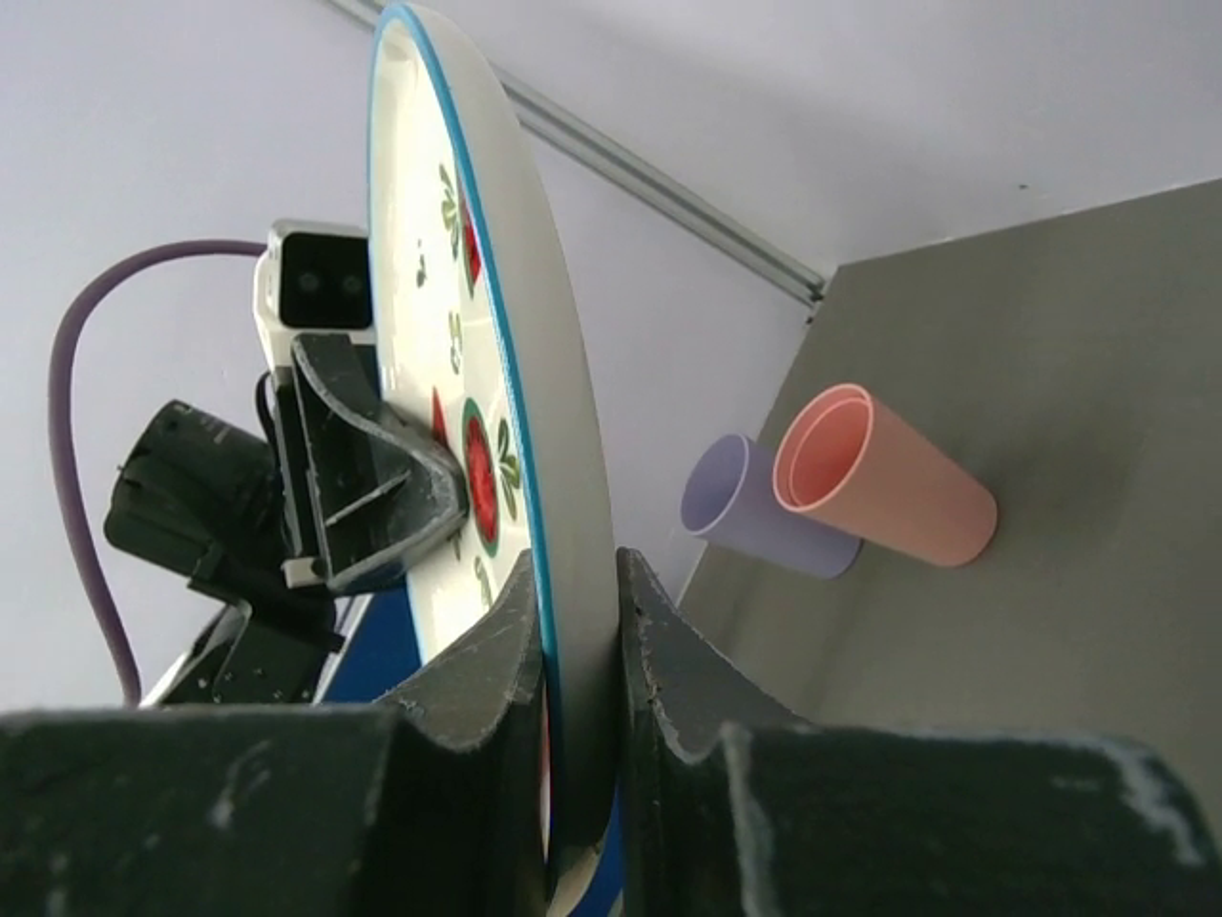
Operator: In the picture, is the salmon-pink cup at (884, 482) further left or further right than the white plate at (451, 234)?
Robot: Right.
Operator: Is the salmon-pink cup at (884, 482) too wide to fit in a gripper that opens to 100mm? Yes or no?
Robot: No.
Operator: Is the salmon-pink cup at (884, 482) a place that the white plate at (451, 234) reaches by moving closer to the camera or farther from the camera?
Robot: Farther.
